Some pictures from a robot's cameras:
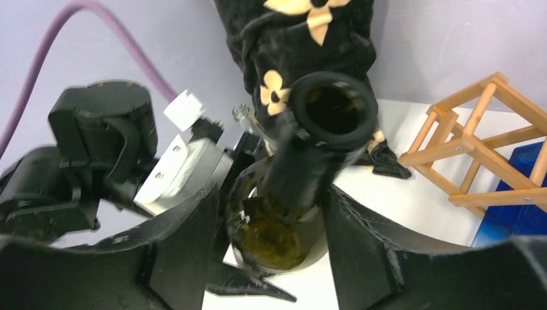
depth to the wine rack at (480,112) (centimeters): 35.6
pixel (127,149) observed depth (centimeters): 21.3
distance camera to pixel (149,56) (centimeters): 70.0
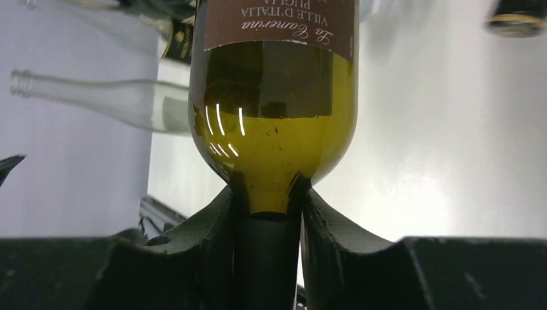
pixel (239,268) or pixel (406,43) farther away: pixel (406,43)
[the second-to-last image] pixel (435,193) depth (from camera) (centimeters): 54.9
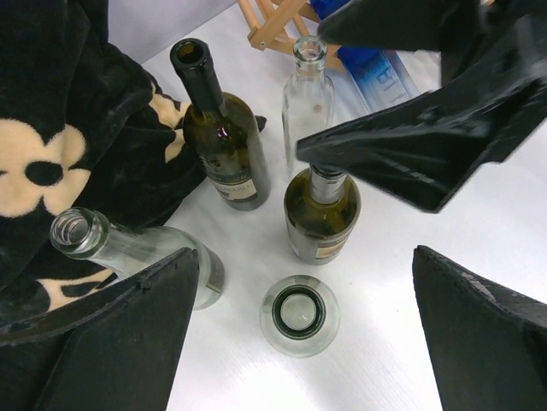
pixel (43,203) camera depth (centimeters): 32.2
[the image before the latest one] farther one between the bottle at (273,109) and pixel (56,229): pixel (56,229)
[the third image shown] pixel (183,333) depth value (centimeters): 13.5
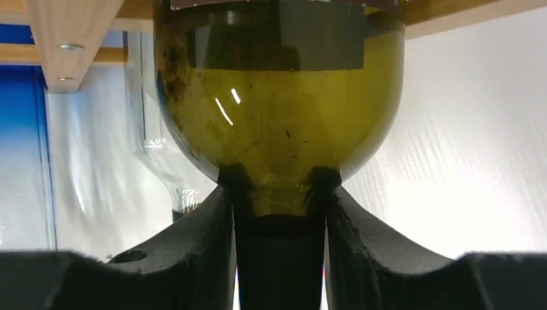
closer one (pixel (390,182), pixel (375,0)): pixel (375,0)
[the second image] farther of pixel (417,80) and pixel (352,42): pixel (417,80)
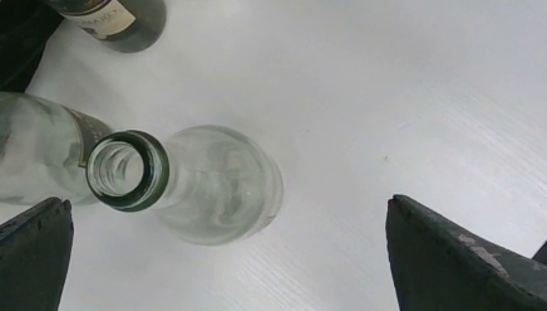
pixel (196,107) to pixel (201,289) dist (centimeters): 16.6
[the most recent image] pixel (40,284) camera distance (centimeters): 12.1
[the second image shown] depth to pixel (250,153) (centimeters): 10.2
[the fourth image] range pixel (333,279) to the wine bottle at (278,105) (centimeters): 5.4
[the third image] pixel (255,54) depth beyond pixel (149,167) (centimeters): 17.2
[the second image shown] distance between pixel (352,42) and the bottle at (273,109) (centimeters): 4.4
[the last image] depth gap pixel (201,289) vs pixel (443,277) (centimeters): 38.0
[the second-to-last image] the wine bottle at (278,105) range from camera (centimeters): 9.9
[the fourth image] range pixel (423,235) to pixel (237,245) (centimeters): 17.9
